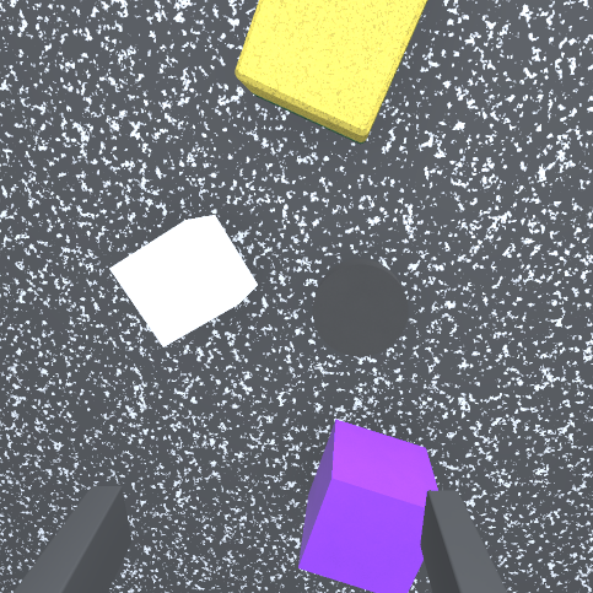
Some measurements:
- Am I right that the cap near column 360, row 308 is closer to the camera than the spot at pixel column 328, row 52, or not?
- No
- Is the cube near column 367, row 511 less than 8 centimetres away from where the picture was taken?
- No
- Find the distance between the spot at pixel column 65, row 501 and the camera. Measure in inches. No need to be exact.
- 11 inches or so.
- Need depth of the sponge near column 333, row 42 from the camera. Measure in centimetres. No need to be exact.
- It's 17 centimetres away.
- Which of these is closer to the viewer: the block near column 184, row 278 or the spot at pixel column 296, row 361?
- It looks like the block near column 184, row 278 is nearer.
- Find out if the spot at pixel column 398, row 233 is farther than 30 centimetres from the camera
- No
